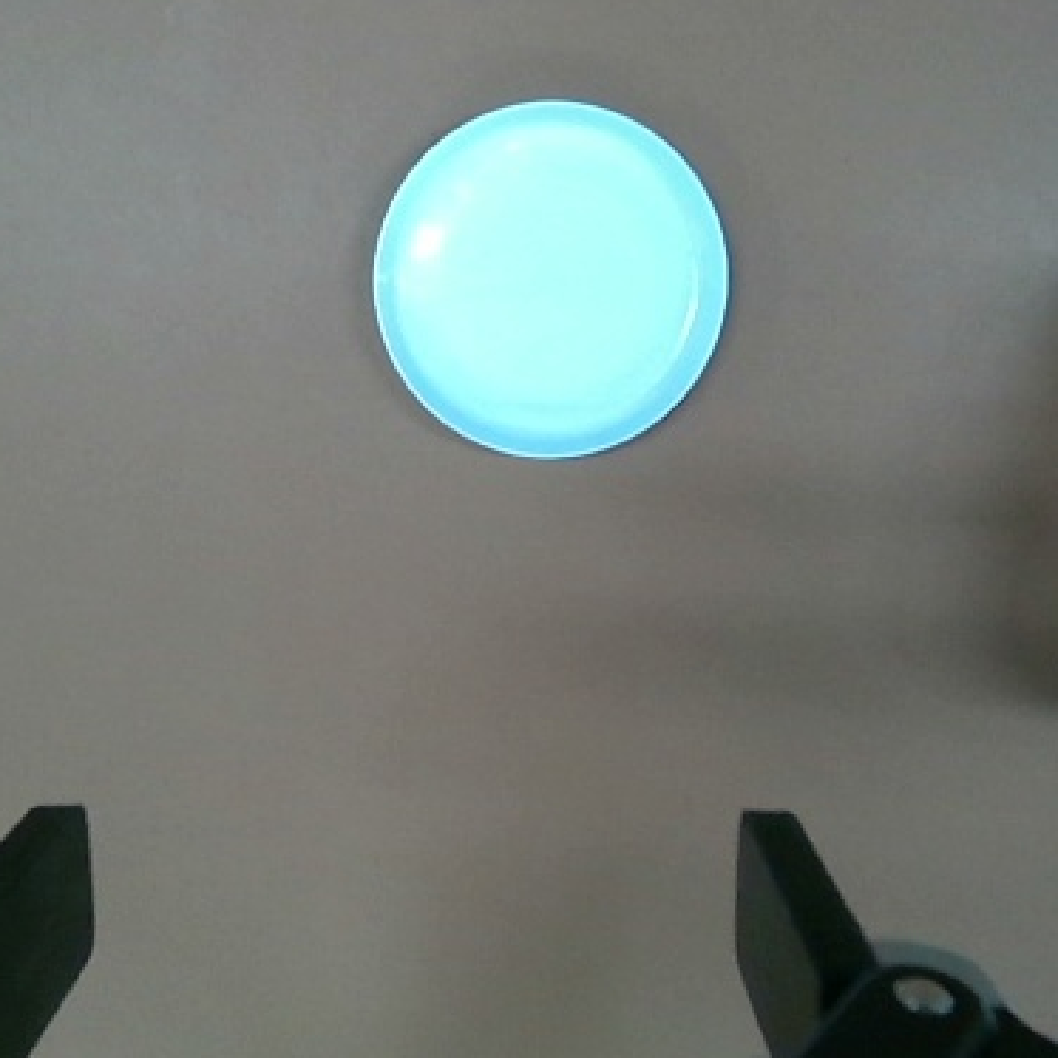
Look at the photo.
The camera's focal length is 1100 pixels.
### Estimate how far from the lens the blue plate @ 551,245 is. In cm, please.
I'd say 58.8 centimeters.

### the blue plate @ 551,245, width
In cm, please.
Best guess: 18.6 centimeters.

